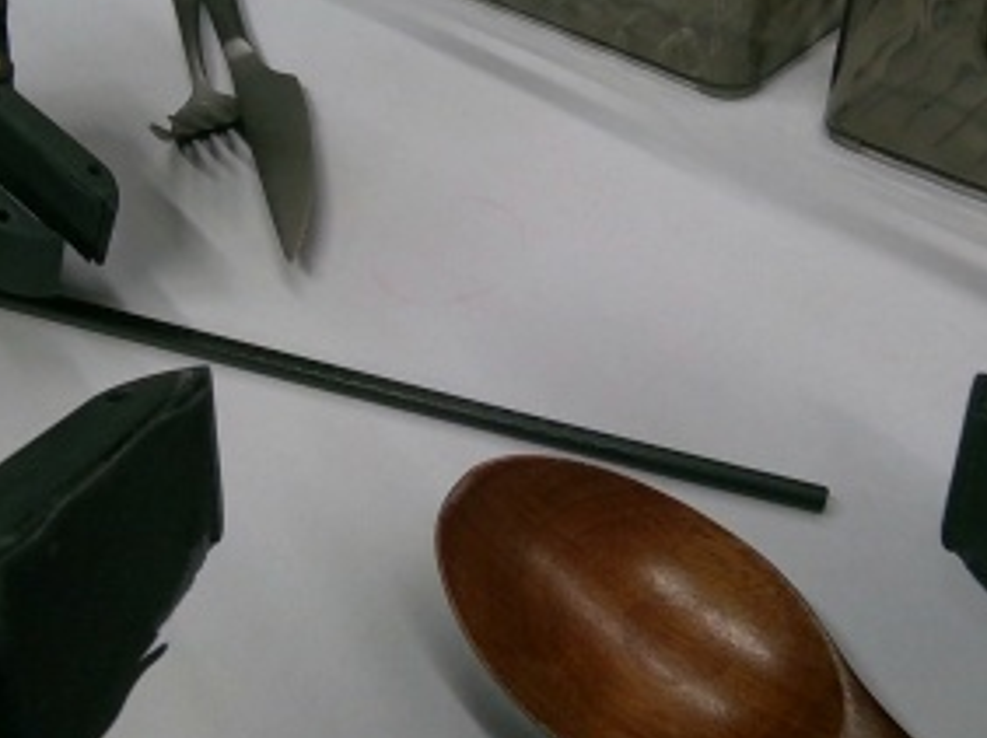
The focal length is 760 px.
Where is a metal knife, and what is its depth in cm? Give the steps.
Location: (271, 92)
Opposite edges: (238, 106), (298, 88)
Size in pixels = √((298 - 238)² + (106 - 88)²) = 63 px
True size ≈ 2.0 cm
Depth = focal length · true size / size in pixels = 760 · 2.0 / 63 = 24.1 cm
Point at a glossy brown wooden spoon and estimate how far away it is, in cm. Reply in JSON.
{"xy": [649, 641], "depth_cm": 10.8}
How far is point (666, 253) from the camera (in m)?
0.178
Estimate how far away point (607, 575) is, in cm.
11.4
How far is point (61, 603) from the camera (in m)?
0.062
